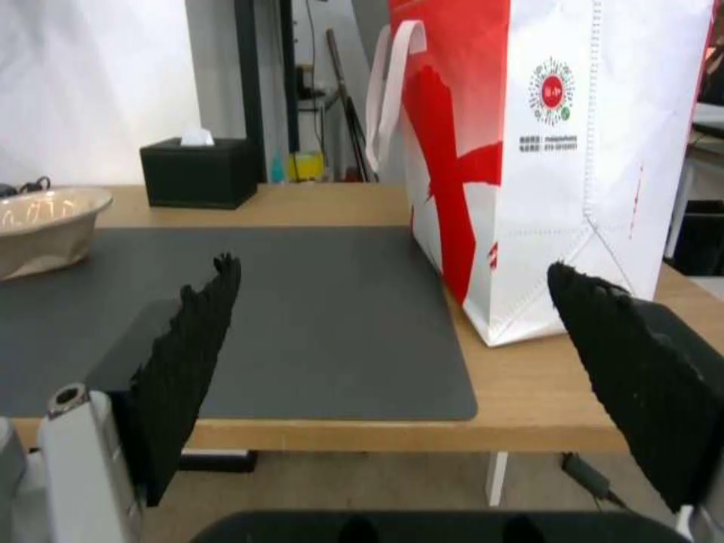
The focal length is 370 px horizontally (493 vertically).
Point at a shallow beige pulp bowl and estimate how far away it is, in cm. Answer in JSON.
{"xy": [46, 227], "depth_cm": 48.6}
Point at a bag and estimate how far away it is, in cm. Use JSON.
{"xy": [547, 114], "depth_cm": 34.3}
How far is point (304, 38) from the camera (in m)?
2.807
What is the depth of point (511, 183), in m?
0.356
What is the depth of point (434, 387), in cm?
36.7
